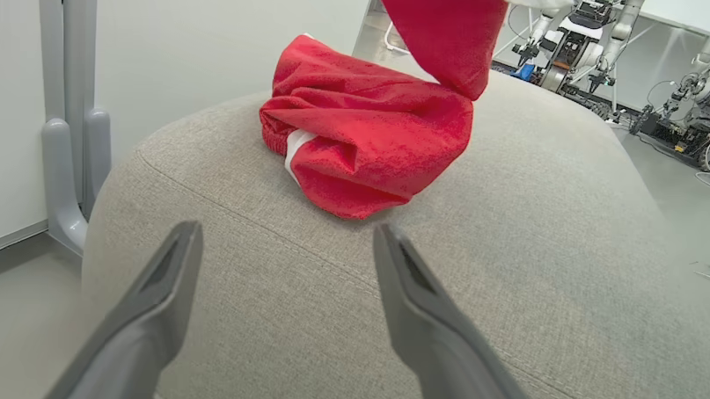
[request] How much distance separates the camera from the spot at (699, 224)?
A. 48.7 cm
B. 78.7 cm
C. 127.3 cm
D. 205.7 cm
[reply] D
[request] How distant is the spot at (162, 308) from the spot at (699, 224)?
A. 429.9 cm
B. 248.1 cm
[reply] B
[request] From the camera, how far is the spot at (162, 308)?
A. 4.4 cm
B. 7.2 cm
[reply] B
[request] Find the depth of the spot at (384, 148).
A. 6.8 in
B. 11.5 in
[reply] B
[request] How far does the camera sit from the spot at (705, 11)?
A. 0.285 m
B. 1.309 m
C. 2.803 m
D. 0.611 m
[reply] C
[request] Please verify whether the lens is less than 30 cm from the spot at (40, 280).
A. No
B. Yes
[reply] A
